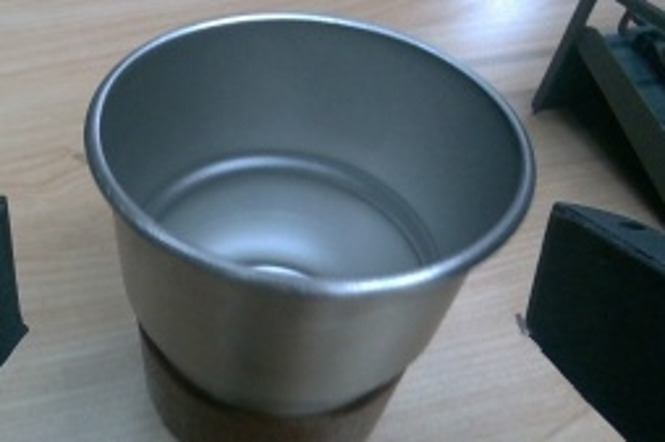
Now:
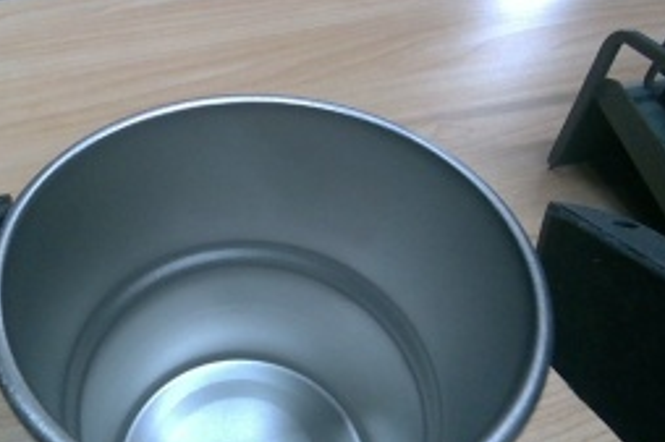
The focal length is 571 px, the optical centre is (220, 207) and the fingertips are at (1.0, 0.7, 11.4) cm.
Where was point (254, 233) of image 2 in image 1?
[278, 142]
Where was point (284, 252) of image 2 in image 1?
[303, 160]
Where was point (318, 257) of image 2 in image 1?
[332, 163]
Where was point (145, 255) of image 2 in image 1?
[185, 158]
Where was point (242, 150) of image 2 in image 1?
[274, 63]
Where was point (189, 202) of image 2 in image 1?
[228, 109]
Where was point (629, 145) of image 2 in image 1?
[604, 86]
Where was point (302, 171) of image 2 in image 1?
[325, 82]
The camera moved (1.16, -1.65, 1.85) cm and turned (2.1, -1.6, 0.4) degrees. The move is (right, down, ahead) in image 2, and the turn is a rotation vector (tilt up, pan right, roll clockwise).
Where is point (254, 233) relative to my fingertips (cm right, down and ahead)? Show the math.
Same point in image 1: (278, 142)
Lens distortion: small
Corrected for the turn = (278, 142) rotated by (-2.1, 1.6, -0.4) degrees = (294, 162)
Shift in y = 162 - 233 = -71 px
Pixels from centre = 162 - 207 = -45 px
Depth = (focal length * move down - pixels from centre * move ahead) / shift = (571 * (-1.65) - (-45) * 1.85) / (-71) = (-942.15 - (-83.25)) / (-71) = -858.9 / (-71) = 12.1 cm
Right of the camera = (x - centre x) * depth / focal length = (254 - 220) * 12.1 / 571 = 0.7 cm
Down from the camera = (y - centre y) * depth / focal length = (233 - 207) * 12.1 / 571 = 0.6 cm
From the fingertips = (right, down, depth) - fingertips = (0.7, 0.6, 12.1) - (1.0, 0.7, 11.4) = (-0.3, -0.1, 0.7) cm
Between the fingers? maybe
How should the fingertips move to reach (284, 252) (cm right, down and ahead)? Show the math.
Same point in image 1: (303, 160)
Lens distortion: small
Corrected for the turn = (303, 160) rotated by (-2.1, 1.6, -0.4) degrees = (319, 180)
Shift in y = 180 - 252 = -72 px
Pixels from centre = 180 - 207 = -27 px
Depth = (focal length * move down - pixels from centre * move ahead) / shift = (571 * (-1.65) - (-27) * 1.85) / (-72) = (-942.15 - (-49.95)) / (-72) = -892.2 / (-72) = 12.4 cm
Right of the camera = (x - centre x) * depth / focal length = (284 - 220) * 12.4 / 571 = 1.4 cm
Down from the camera = (y - centre y) * depth / focal length = (252 - 207) * 12.4 / 571 = 1.0 cm
From the fingertips = (right, down, depth) - fingertips = (1.4, 1.0, 12.4) - (1.0, 0.7, 11.4) = (0.4, 0.3, 1.0) cm
Between the fingers? maybe
